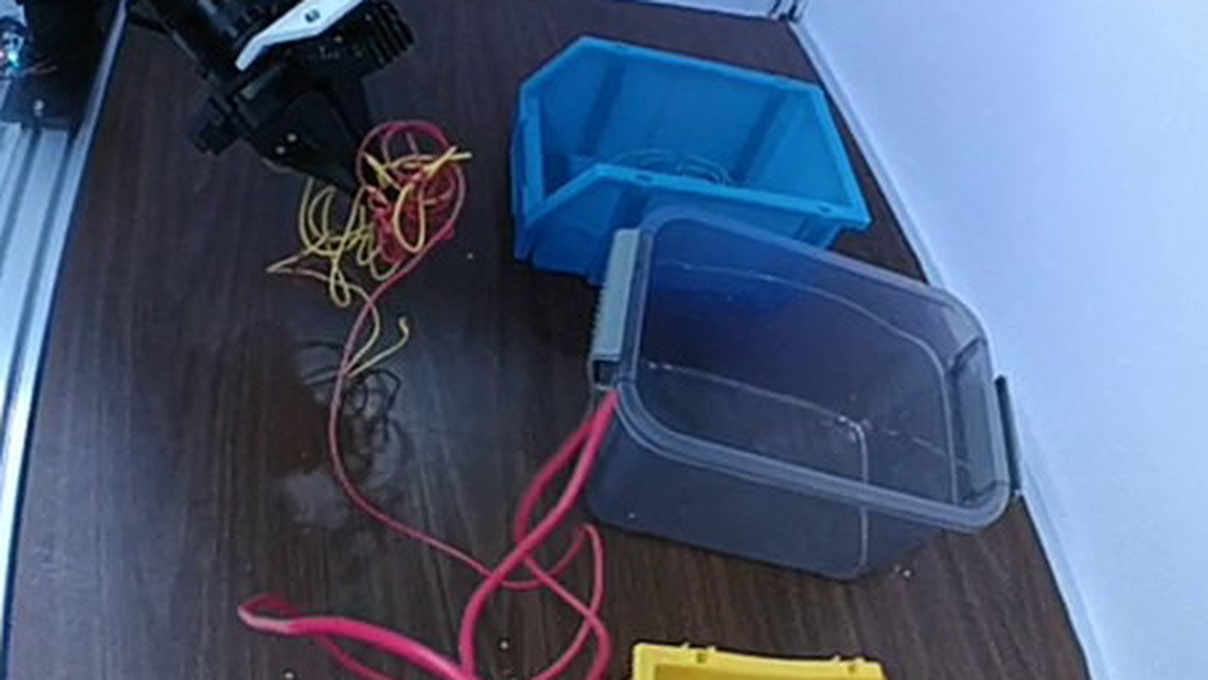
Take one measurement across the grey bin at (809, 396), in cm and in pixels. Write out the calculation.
Physical size ≈ 19.2 cm
Edge pixels: (767, 560), (840, 256)
Size in the image = √((840 − 767)² + (560 − 256)²) = 313 px
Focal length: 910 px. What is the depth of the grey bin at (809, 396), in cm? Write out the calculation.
Depth = focal length × physical size ÷ size in the image = 910 × 19.2 ÷ 313 = 55.8 cm
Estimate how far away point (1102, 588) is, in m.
0.55
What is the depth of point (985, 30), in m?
0.72
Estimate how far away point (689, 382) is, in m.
0.61
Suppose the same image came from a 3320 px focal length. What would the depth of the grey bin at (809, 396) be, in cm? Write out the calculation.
Depth = focal length × physical size ÷ size in the image = 3320 × 19.2 ÷ 313 = 203.7 cm
